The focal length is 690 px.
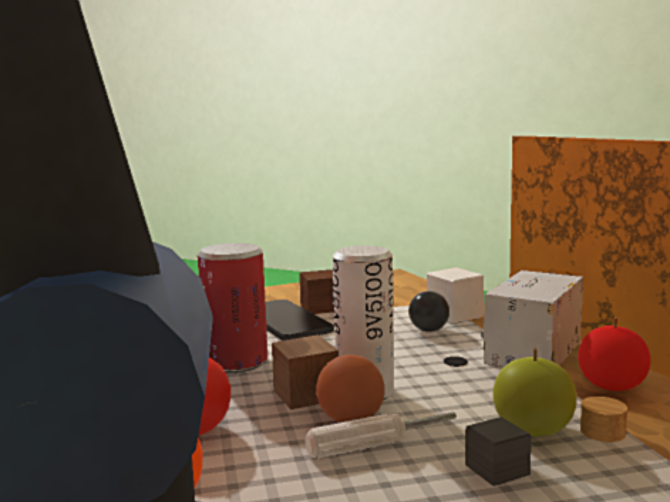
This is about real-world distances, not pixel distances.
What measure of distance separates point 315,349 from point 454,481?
0.182 meters

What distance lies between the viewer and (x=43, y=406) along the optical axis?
26.9 centimetres

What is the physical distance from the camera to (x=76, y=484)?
0.278m

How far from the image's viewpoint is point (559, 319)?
26.39 inches

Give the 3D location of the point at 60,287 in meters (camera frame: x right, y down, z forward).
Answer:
(-0.105, 0.014, 0.261)

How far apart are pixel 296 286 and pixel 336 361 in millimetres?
465

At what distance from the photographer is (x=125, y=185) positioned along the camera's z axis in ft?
0.988

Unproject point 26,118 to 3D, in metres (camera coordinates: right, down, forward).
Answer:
(-0.120, -0.052, 0.265)

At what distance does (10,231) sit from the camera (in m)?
0.271

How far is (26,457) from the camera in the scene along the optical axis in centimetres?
27.3

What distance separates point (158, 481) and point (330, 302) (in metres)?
0.608

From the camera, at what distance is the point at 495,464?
471mm

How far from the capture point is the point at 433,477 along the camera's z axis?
489mm

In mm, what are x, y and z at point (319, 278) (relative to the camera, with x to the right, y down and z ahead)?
(-20, 35, 881)

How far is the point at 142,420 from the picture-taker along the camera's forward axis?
10.89 inches

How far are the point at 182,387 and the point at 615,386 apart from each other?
0.458 metres
